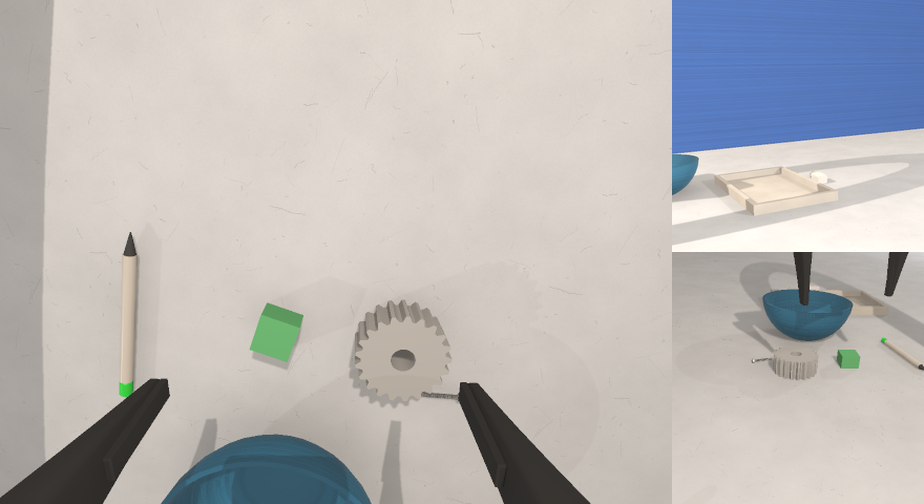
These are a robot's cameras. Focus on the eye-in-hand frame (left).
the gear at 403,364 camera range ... 0.217 metres
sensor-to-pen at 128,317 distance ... 0.225 metres
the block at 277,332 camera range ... 0.214 metres
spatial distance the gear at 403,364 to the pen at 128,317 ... 0.157 metres
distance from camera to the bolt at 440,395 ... 0.236 metres
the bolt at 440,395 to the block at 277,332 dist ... 0.106 metres
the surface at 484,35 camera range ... 0.182 metres
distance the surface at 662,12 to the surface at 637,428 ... 0.227 metres
